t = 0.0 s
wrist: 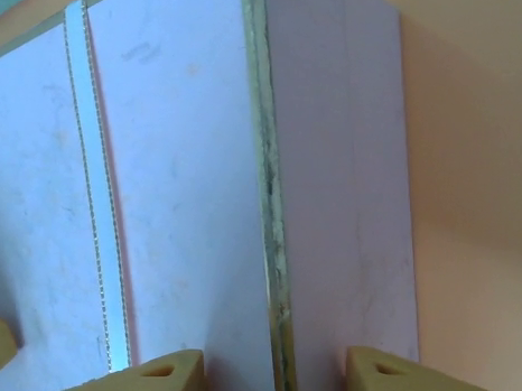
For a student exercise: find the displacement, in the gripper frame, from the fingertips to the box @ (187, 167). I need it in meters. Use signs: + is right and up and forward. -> [-0.018, +0.039, +0.016]
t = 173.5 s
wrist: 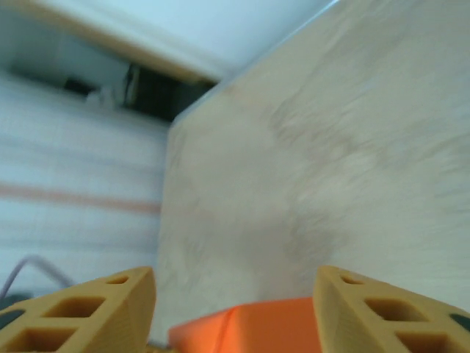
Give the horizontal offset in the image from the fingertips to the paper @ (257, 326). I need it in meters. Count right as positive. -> +0.020
